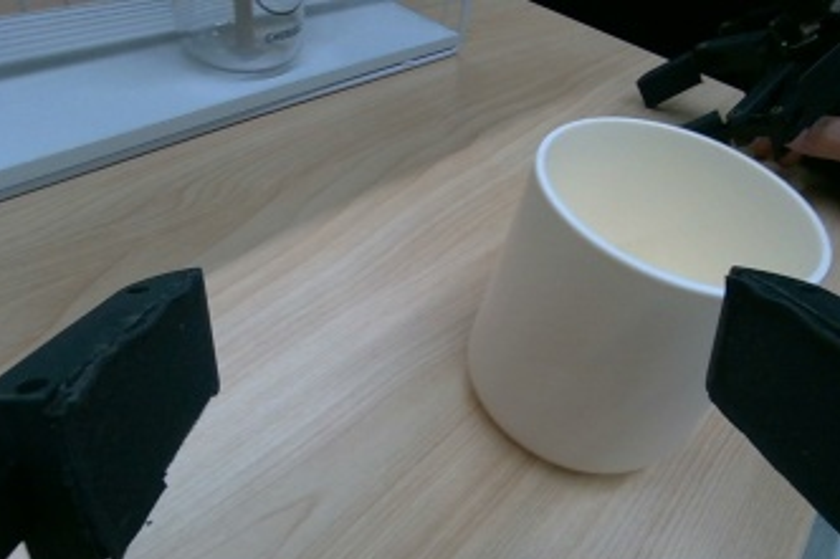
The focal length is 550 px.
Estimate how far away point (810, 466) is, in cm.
7.1
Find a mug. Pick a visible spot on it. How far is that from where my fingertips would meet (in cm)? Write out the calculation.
Where the fingertips would meet: at (475, 335), depth ≈ 11.2 cm
Mug: at (633, 297), depth ≈ 13.1 cm
Ahead = object depth − fingertip depth = 13.1 − 11.2 = 1.9 cm
Right of the fingertips ≈ 4.0 cm
Down from the fingertips ≈ -0.8 cm
Distance = √(ahead² + right² + down²) = √(1.9² + 4.0² + (-0.8)²) = 4.5 cm
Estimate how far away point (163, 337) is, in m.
0.075
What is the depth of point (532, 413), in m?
0.174
